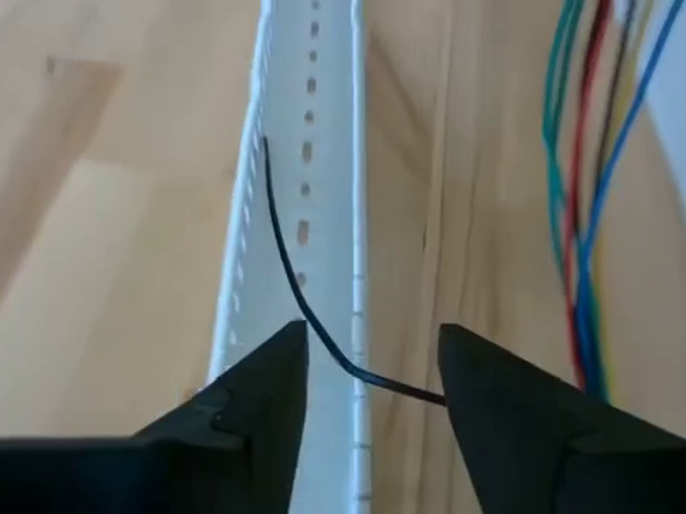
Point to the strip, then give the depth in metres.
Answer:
(306,170), 0.245 metres

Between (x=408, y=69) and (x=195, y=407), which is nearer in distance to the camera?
(x=195, y=407)

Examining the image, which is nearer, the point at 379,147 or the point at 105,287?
the point at 105,287

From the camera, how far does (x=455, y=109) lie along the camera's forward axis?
0.896 feet

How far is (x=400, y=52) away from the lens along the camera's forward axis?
292 mm

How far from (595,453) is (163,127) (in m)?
0.254

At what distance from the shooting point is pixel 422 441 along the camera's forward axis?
0.622 feet

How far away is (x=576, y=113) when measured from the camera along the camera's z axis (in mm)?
277

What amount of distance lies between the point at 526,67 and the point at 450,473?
0.799 ft

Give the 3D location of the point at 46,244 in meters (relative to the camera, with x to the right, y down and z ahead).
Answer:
(-0.141, -0.006, 0.215)

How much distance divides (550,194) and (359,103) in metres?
0.117

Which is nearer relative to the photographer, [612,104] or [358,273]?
[358,273]

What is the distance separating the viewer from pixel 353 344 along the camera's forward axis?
8.02 inches

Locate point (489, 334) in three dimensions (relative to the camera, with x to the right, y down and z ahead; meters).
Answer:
(0.066, 0.035, 0.211)

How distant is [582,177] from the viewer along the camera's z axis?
0.838ft

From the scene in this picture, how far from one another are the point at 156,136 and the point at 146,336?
11.3 centimetres

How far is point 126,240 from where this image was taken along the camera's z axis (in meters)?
0.219

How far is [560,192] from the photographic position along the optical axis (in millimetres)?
250

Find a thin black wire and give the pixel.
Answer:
(297,293)
